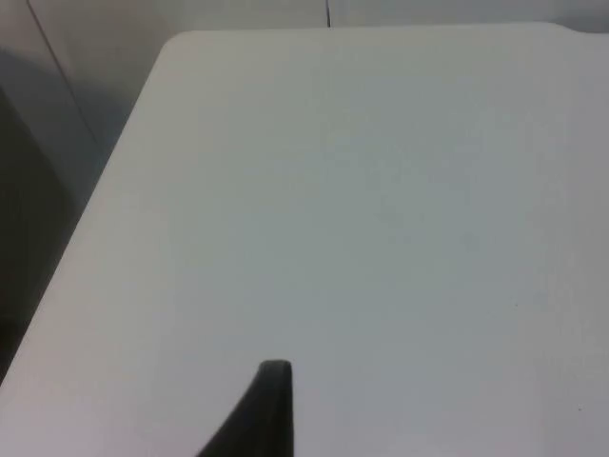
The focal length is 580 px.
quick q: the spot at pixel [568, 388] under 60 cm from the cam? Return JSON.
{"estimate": true}
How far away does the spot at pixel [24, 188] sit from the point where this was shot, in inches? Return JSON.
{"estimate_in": 40.8}
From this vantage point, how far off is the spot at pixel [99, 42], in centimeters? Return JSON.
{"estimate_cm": 80.1}
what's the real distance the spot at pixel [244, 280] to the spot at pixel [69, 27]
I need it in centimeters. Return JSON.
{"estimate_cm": 50.4}
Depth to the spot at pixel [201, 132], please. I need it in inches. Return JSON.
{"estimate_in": 25.1}
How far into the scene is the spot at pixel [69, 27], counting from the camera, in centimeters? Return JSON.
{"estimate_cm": 78.8}
